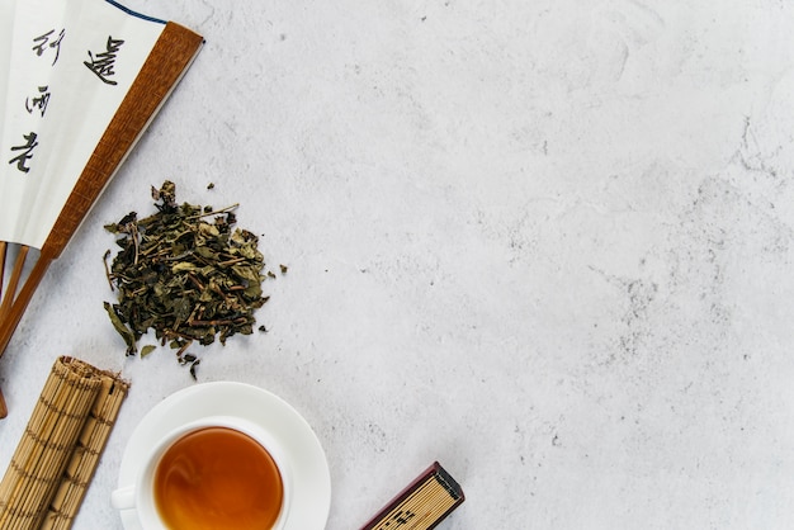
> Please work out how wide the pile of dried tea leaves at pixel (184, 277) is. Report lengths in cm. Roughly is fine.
11
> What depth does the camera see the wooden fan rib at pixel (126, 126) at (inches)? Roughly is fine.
33
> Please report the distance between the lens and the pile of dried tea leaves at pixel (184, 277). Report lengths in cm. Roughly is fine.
83
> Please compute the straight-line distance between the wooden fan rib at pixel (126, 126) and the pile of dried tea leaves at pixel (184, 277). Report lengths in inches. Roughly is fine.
4
